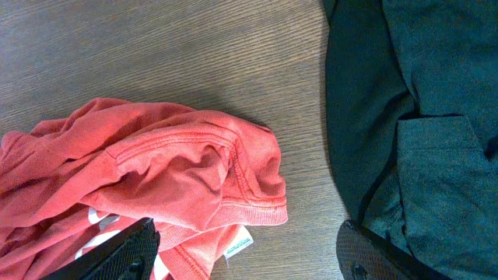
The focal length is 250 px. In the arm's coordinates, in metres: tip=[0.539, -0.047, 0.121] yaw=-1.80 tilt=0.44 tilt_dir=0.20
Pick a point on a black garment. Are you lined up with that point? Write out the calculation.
Black garment: pixel (412, 66)
Going straight down, the gripper lands at: (273, 179)
Offset right in the image ≈ 0.098 m
Offset up in the image ≈ 0.085 m
Image right, in the arm's axes = (cos(yaw), sin(yaw)) = (cos(-1.80), sin(-1.80)) = (-0.227, -0.974)
Image up, in the arm's axes = (-sin(yaw), cos(yaw)) = (0.974, -0.227)
Move = offset right × image right + offset up × image up = 0.098 × (-0.227, -0.974) + 0.085 × (0.974, -0.227) = (0.061, -0.115) m
New position = tip + move = (0.539, -0.047) + (0.061, -0.115) = (0.600, -0.162) m
Length of the move = √(0.061² + (-0.115)²) = 0.130 m
Lined up (within 0.02 m)? 0.130 ≥ 0.02, so no
